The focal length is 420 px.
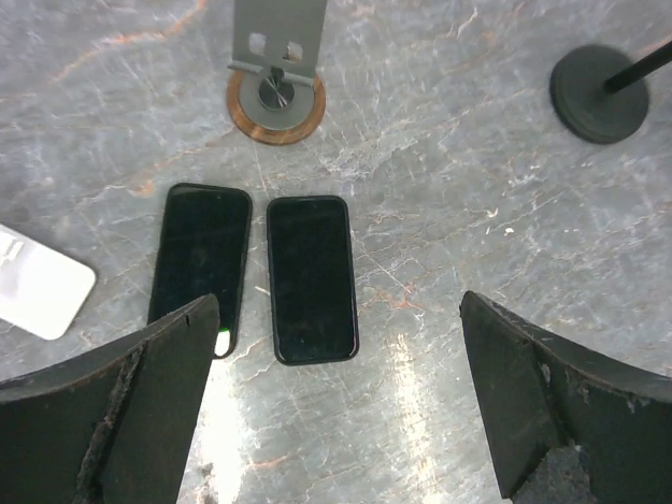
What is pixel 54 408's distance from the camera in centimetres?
6.6

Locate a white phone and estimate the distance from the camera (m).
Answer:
(38, 293), 0.351 m

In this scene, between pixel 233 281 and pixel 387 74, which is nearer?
pixel 233 281

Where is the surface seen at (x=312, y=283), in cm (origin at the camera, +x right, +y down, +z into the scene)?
(-2.1, 2.8, 37.9)

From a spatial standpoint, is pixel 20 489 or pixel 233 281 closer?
pixel 20 489

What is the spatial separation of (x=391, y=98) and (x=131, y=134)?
0.252 meters

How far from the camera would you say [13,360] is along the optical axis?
349 mm

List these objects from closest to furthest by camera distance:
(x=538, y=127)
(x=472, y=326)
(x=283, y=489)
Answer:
1. (x=472, y=326)
2. (x=283, y=489)
3. (x=538, y=127)

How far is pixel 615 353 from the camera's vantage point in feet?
1.363

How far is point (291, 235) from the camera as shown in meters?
0.382

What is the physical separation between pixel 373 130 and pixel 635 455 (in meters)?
0.387

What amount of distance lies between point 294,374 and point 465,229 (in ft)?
0.703

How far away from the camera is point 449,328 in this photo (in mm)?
398

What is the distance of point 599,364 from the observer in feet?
0.275

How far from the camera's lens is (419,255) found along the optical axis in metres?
0.405

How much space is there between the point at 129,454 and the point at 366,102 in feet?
1.280

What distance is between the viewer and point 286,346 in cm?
36.9

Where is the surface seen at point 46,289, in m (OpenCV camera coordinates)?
(-0.241, 0.031, 0.353)
